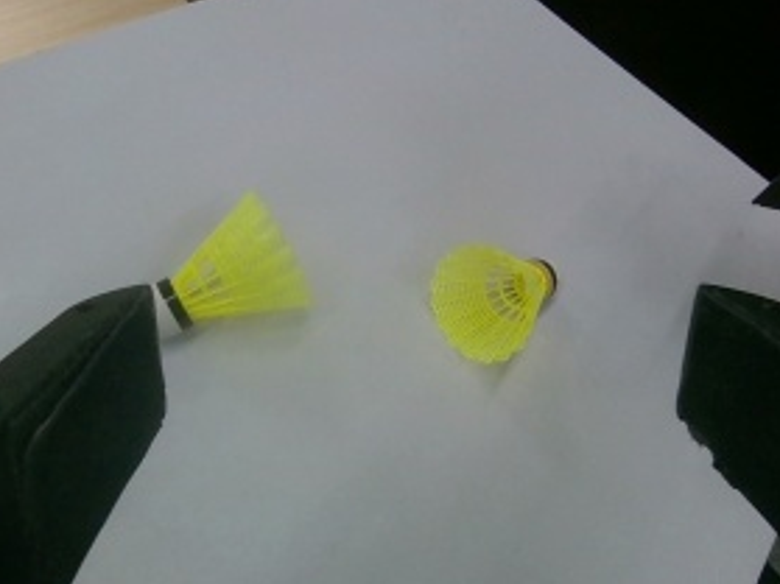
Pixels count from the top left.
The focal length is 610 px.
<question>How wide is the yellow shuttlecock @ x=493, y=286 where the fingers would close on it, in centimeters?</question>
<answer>About 5.9 centimeters.</answer>
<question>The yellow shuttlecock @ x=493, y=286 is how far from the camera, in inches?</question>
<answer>About 13.6 inches.</answer>
